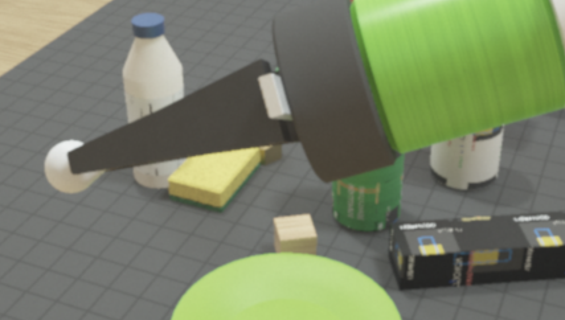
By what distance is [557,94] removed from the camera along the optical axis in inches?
14.36

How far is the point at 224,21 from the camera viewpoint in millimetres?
1231

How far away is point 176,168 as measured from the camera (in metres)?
0.892

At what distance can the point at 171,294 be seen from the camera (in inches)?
30.12

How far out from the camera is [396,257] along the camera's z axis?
769 mm

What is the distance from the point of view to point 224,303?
74.1cm

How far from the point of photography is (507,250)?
75.5 cm

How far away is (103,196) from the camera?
2.904ft
